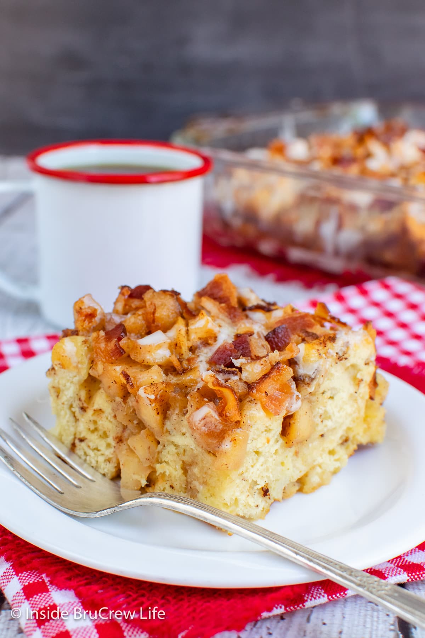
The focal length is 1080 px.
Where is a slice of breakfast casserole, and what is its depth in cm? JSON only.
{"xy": [215, 394], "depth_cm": 33.6}
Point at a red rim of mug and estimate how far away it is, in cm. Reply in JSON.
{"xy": [118, 177], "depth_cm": 45.7}
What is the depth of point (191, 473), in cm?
34.3
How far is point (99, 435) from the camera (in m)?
0.366
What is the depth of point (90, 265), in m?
0.472
